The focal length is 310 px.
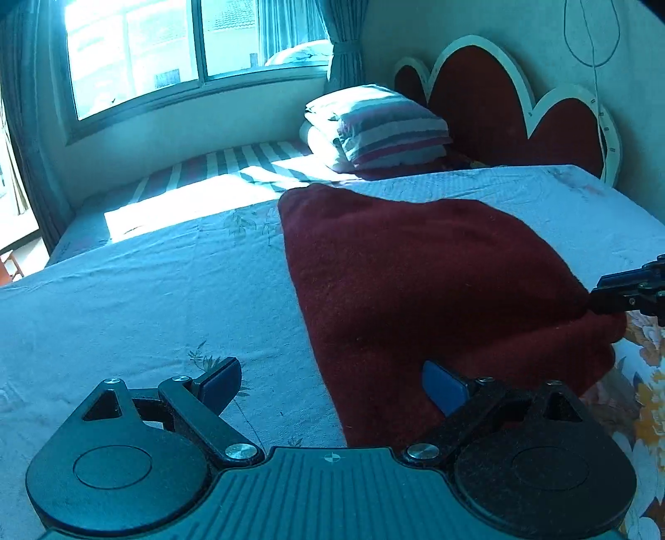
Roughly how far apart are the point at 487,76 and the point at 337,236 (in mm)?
1339

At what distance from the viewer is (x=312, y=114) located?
1.43 meters

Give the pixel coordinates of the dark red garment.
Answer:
(432, 283)

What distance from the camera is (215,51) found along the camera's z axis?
164.4 centimetres

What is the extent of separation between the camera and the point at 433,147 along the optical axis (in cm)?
123.4

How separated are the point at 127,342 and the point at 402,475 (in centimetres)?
27.1

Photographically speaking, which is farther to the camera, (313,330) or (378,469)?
(313,330)

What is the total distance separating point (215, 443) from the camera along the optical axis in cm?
6.4

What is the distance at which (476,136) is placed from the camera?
1.23 meters

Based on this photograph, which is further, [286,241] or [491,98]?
[491,98]

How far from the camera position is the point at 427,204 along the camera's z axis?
292 mm

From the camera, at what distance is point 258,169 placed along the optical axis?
52.35 inches

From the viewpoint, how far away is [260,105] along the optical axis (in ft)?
5.10

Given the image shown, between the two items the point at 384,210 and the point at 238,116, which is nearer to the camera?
the point at 384,210

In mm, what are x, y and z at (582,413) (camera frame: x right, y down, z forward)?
(74, 38, 64)

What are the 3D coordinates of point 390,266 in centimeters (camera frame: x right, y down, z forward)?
(3.8, -1.3, 20.5)

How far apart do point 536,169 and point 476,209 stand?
17.74 inches

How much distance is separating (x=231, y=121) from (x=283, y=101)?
322 mm
